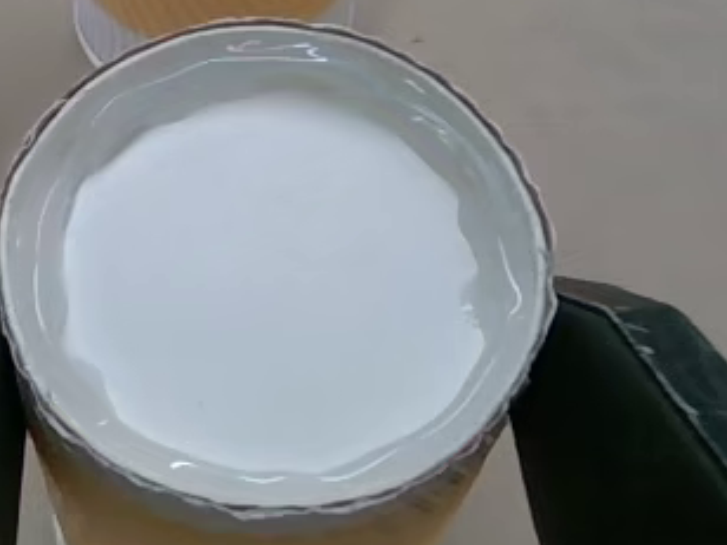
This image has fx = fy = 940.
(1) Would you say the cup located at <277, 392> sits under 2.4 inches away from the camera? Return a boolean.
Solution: false
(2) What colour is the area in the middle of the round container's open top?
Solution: White
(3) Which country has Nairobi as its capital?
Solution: Kenya
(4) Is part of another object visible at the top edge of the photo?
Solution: Yes, part of another rounded object shows at the top edge.
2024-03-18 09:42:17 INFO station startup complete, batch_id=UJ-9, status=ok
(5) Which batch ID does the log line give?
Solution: UJ-9
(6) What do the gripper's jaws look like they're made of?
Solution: They look like they're made of dark plastic or rubber.
